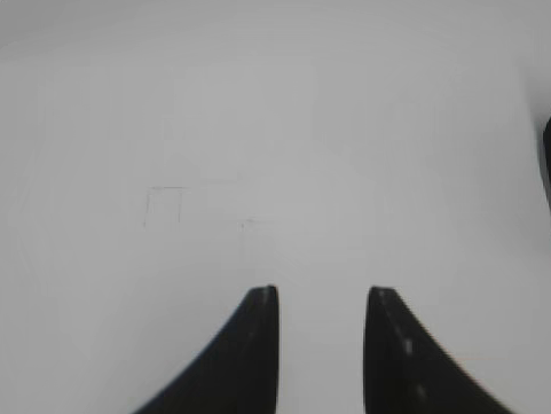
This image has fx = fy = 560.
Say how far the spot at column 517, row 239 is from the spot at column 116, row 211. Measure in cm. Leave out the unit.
30.2

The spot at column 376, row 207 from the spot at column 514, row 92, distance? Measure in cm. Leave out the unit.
19.4

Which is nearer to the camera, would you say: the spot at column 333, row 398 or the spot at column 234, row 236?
spot at column 333, row 398

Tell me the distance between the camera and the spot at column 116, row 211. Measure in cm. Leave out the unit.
43.7

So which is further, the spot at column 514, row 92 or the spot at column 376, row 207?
spot at column 514, row 92

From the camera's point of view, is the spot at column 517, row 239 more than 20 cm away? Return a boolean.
True

